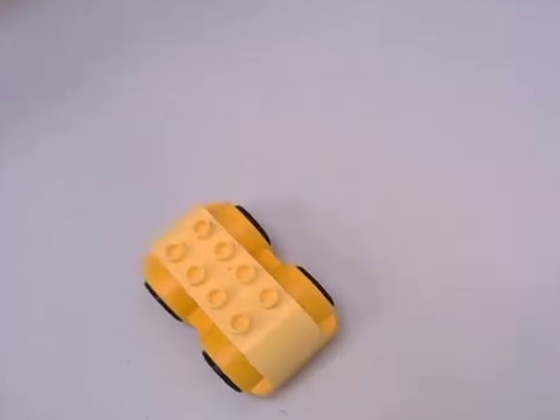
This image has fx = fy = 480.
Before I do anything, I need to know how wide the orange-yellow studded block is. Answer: 5.1 cm
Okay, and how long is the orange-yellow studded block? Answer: 8.7 cm
